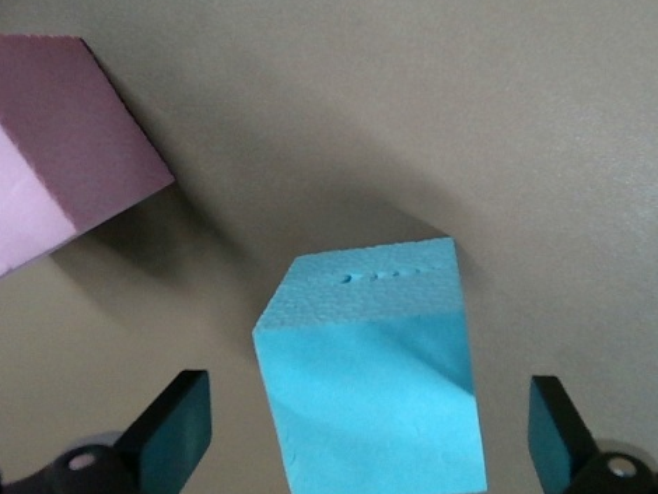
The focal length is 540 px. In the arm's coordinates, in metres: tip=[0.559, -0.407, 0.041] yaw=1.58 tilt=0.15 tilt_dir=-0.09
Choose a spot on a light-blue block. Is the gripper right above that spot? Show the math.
Light-blue block: at (373, 396)
Where the gripper would land: (370, 402)
Error right in the picture ≈ 0.001 m
Error up in the picture ≈ 0.009 m
Picture right, in the arm's axes = (cos(yaw), sin(yaw)) = (cos(1.58), sin(1.58)) = (-0.009, 1.000)
Picture up, in the arm's axes = (-sin(yaw), cos(yaw)) = (-1.000, -0.009)
Move = error right × picture right + error up × picture up = 0.001 × (-0.009, 1.000) + 0.009 × (-1.000, -0.009) = (-0.009, 0.001) m
New position = tip + move = (0.559, -0.407) + (-0.009, 0.001) = (0.550, -0.406) m
Length of the move = √((-0.009)² + 0.001²) = 0.009 m
Lined up (within 0.02 m)? 0.009 < 0.02, so yes
